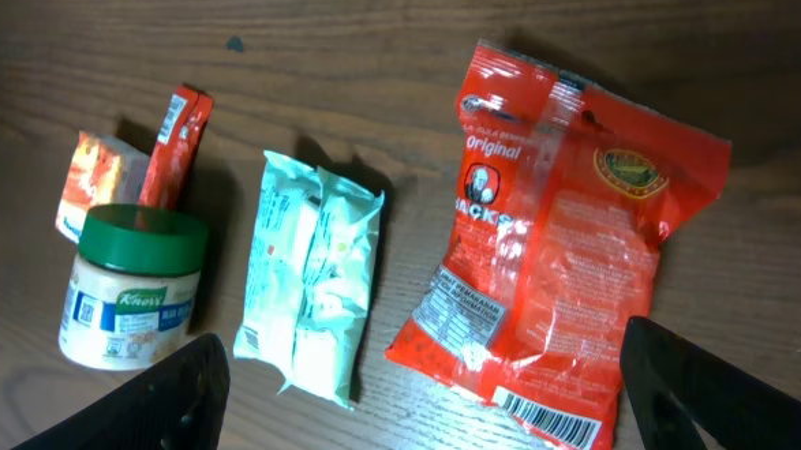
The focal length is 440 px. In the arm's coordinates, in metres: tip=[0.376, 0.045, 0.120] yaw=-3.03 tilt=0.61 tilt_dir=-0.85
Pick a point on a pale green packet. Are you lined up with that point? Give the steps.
Pale green packet: at (318, 212)
Where the gripper would land if lowered straight down: (500, 300)
Offset right in the image ≈ -0.094 m
Offset up in the image ≈ 0.038 m
Image right, in the arm's axes = (cos(yaw), sin(yaw)) = (cos(-3.03), sin(-3.03)) = (-0.994, -0.111)
Image up, in the arm's axes = (-sin(yaw), cos(yaw)) = (0.111, -0.994)
Move = offset right × image right + offset up × image up = -0.094 × (-0.994, -0.111) + 0.038 × (0.111, -0.994) = (0.098, -0.027) m
New position = tip + move = (0.376, 0.045) + (0.098, -0.027) = (0.474, 0.018) m
Length of the move = √(0.098² + (-0.027)²) = 0.102 m
Lined up (within 0.02 m)? 0.102 ≥ 0.02, so no
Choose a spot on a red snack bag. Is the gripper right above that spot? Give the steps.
Red snack bag: at (588, 175)
Where the gripper would land if lowered straight down: (500, 300)
Offset right in the image ≈ 0.035 m
Offset up in the image ≈ 0.050 m
Image right, in the arm's axes = (cos(yaw), sin(yaw)) = (cos(-3.03), sin(-3.03)) = (-0.994, -0.111)
Image up, in the arm's axes = (-sin(yaw), cos(yaw)) = (0.111, -0.994)
Move = offset right × image right + offset up × image up = 0.035 × (-0.994, -0.111) + 0.050 × (0.111, -0.994) = (-0.029, -0.054) m
New position = tip + move = (0.376, 0.045) + (-0.029, -0.054) = (0.347, -0.009) m
Length of the move = √((-0.029)² + (-0.054)²) = 0.061 m
Lined up (within 0.02 m)? 0.061 ≥ 0.02, so no
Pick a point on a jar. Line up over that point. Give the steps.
Jar: at (131, 293)
Where the gripper would land if lowered straight down: (500, 300)
Offset right in the image ≈ -0.197 m
Offset up in the image ≈ -0.008 m
Image right, in the arm's axes = (cos(yaw), sin(yaw)) = (cos(-3.03), sin(-3.03)) = (-0.994, -0.111)
Image up, in the arm's axes = (-sin(yaw), cos(yaw)) = (0.111, -0.994)
Move = offset right × image right + offset up × image up = -0.197 × (-0.994, -0.111) + (-0.008) × (0.111, -0.994) = (0.195, 0.030) m
New position = tip + move = (0.376, 0.045) + (0.195, 0.030) = (0.571, 0.075) m
Length of the move = √(0.195² + 0.030²) = 0.197 m
Lined up to begin with (within 0.02 m)? 0.197 ≥ 0.02, so no
